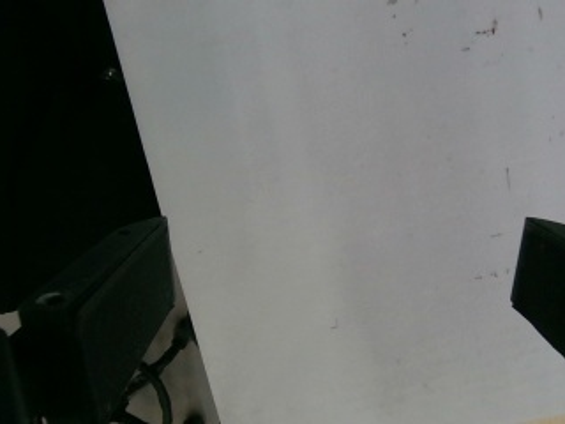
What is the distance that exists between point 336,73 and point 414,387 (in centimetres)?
22.8

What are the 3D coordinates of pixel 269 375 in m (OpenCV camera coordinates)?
(-0.009, 0.120, 0.282)

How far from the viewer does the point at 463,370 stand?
267 mm

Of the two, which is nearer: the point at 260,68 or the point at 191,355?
the point at 260,68

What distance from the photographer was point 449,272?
0.851 feet

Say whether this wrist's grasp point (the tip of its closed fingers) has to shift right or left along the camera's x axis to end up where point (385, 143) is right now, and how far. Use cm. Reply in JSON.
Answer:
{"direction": "right", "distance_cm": 5.3}

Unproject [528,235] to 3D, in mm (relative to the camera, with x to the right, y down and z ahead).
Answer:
(59, 6, 88)

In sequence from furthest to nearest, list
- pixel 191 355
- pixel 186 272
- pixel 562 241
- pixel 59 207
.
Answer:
pixel 191 355, pixel 59 207, pixel 186 272, pixel 562 241

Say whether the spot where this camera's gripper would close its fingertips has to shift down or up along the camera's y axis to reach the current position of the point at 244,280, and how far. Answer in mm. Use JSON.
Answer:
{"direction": "down", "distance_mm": 42}

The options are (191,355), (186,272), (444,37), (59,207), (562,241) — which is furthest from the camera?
(191,355)

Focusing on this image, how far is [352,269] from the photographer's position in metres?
0.266

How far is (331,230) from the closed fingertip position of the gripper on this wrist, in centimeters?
15.3

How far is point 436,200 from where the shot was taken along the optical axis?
9.99 inches

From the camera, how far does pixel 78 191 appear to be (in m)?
0.373

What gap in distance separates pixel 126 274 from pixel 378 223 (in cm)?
20.8

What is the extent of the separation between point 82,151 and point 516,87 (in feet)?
1.205

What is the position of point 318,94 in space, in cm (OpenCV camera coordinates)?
(2.4, -7.8, 25.3)

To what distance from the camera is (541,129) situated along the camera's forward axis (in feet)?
0.792

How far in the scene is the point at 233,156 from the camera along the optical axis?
263 millimetres

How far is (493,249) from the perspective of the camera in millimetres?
254

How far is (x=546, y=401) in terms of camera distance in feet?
0.868

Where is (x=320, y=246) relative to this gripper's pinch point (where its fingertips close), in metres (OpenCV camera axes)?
(0.011, 0.017, 0.154)

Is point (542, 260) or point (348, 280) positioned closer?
point (542, 260)

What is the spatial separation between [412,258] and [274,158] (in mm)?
117

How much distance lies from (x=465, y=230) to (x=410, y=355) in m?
0.098

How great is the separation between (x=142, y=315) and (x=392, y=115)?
0.214 metres
